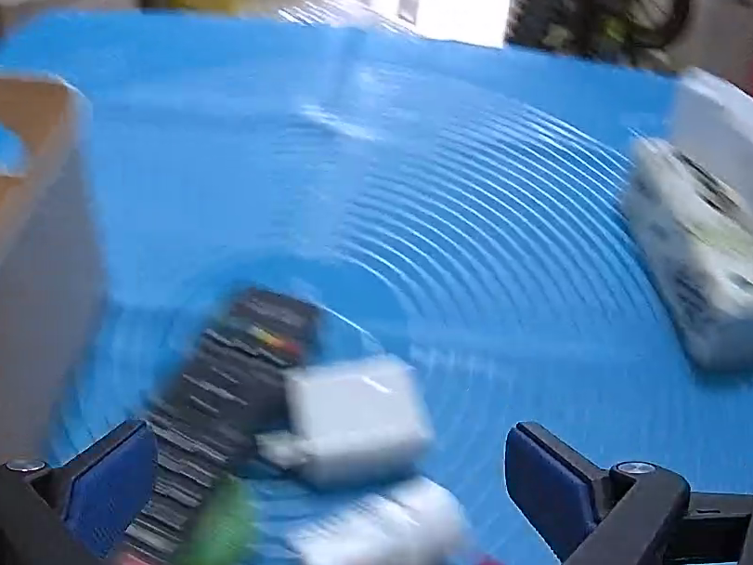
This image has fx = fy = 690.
Prompt: how wide the white charger block at (357, 419) is, in inches? Roughly is fine. Return JSON.
Response: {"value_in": 3}

Prompt: How far from the white tissue box at (734, 310) is the white charger block at (357, 419), in inches? Roughly is fine. Return JSON.
Response: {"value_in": 7}

Prompt: Need depth of the black remote at (208, 415) from the camera. Answer in inches. Roughly is fine. Return JSON.
Response: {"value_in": 11}

Prompt: Please tell me the depth of the white charger block at (357, 419) as seen from the camera. Answer in inches. Roughly is fine. Return JSON.
Response: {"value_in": 11}

